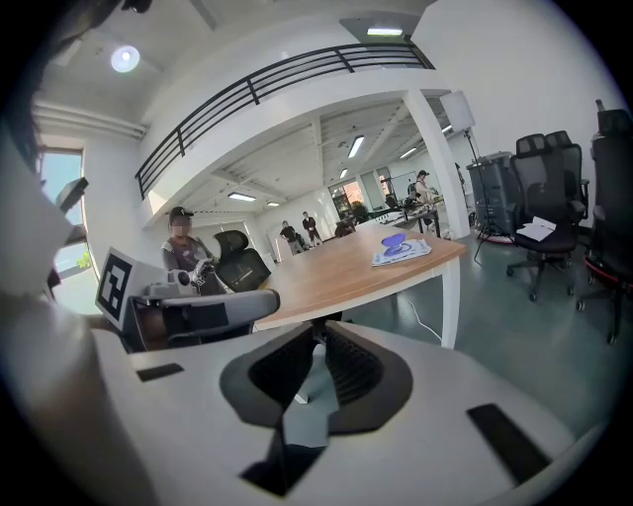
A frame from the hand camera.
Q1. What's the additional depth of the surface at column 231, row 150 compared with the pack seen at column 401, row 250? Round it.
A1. Approximately 1.2 m.

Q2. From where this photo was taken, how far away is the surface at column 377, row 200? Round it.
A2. I'd estimate 5.3 m.

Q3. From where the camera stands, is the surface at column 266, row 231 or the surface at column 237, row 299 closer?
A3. Pretty sure it's the surface at column 237, row 299.

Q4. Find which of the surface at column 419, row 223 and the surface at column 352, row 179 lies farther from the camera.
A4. The farther one is the surface at column 352, row 179.

